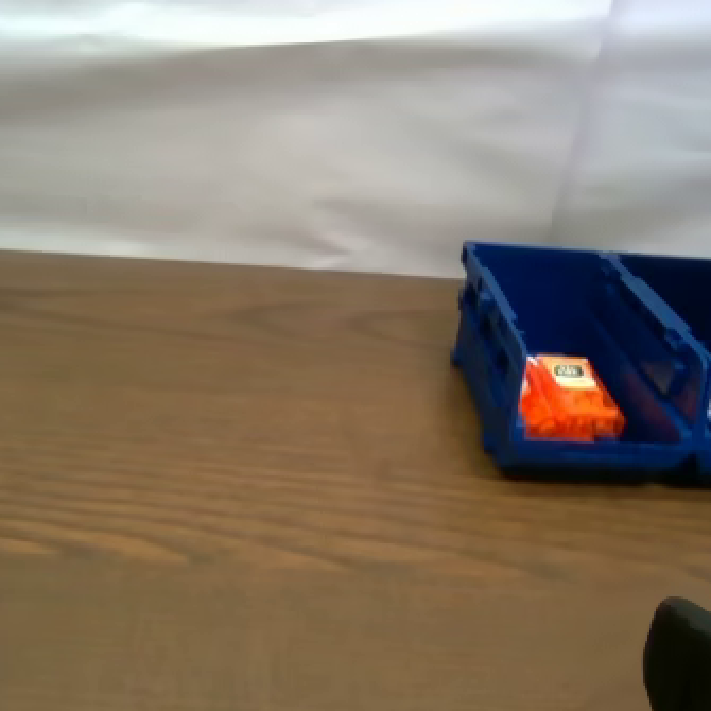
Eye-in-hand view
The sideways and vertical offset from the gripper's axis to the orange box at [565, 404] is 13 cm right and 11 cm down.
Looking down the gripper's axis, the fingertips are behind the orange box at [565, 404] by 27 cm.
